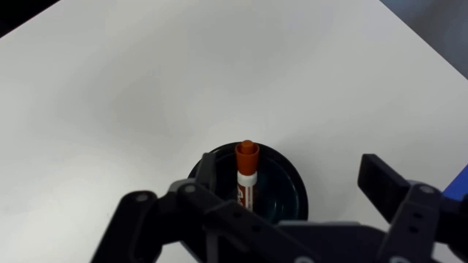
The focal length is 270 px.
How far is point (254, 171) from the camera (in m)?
0.22
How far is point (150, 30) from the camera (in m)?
0.35
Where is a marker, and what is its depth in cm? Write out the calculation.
Pixel: (247, 149)
Edges: (237, 175), (257, 175)
Size in the image = 257 - 237 = 20 px
Real size ~ 1.6 cm
Depth = focal length * real size / size in the image = 270 * 1.6 / 20 = 21.6 cm
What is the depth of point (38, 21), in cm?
34.3
